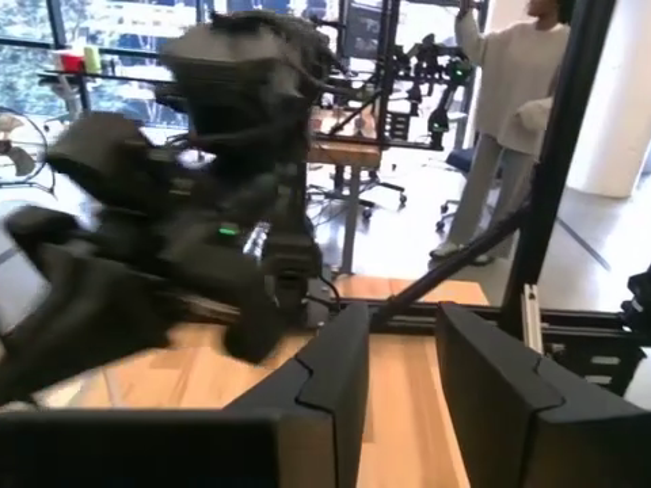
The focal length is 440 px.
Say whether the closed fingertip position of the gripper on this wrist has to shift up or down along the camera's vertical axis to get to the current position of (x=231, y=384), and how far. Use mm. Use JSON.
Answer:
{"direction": "down", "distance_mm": 175}

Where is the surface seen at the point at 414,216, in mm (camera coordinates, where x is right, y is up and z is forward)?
(763, 237, 3699)

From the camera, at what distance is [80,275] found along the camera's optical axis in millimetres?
227

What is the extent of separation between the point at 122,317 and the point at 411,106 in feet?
8.408

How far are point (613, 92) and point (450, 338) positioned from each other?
16.803 feet

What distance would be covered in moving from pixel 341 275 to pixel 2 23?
5.450m

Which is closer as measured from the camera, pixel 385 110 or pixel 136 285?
pixel 136 285

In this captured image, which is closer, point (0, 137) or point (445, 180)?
point (0, 137)

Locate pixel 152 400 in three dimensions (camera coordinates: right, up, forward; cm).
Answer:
(-22.4, -20.5, 59.1)

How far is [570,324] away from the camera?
747mm

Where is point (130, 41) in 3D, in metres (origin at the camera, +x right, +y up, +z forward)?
(-1.961, 2.059, 4.640)

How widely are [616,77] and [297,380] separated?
5.148 meters

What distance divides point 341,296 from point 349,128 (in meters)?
1.613

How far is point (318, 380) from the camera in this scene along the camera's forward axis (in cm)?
6.6

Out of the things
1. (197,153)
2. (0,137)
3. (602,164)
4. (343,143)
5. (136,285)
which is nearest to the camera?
(136,285)

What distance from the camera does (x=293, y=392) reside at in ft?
0.207

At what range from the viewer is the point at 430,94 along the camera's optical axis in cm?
245.4

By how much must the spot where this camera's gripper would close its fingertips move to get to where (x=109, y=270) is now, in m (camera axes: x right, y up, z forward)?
(-0.125, 0.007, 0.115)

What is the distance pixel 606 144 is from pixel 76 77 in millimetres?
5396

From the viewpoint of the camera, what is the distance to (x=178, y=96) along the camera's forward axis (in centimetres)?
25.5

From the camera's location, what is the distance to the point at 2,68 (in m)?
4.766

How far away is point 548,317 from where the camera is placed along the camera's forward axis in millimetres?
762

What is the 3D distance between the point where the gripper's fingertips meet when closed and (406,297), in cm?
62.6

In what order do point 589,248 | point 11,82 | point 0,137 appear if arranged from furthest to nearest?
point 11,82, point 0,137, point 589,248

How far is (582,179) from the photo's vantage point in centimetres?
450.1

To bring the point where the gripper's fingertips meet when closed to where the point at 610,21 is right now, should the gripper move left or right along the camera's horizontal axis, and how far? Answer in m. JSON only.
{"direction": "right", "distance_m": 0.341}

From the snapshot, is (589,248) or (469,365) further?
(589,248)
